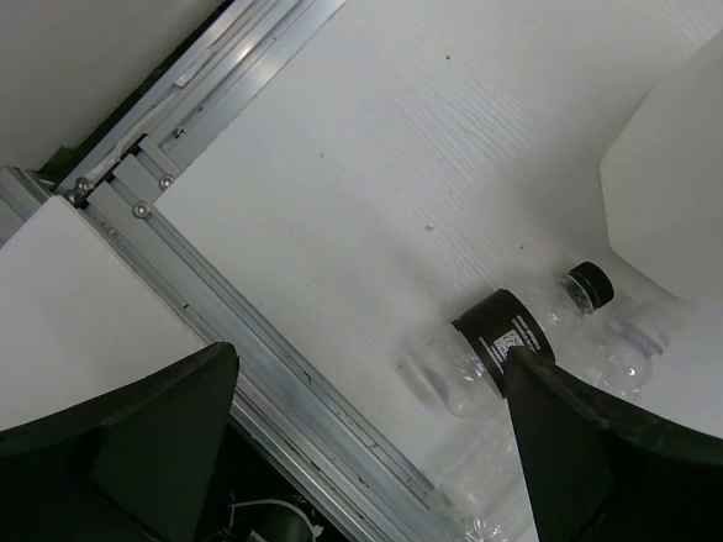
fingertips to the bottle at (x=457, y=364) along approach axis (cm):
8.0
L/R of the bottle at (x=457, y=364) w.r.t. gripper:
right
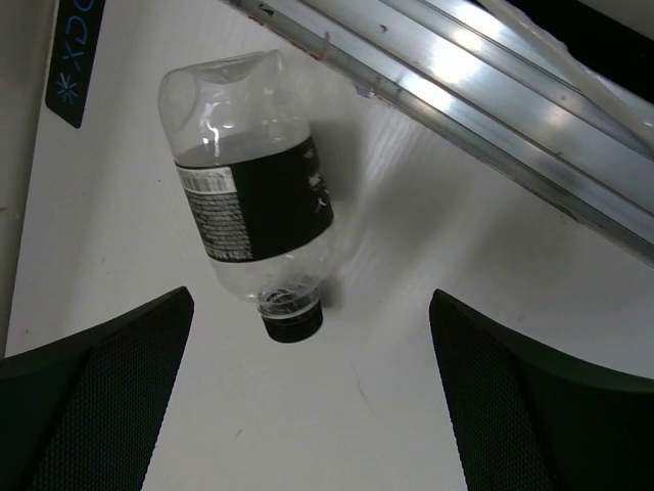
fingertips to the bottle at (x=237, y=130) along approach axis (cm):
4.3
L/R of the bottle w.r.t. gripper:
left
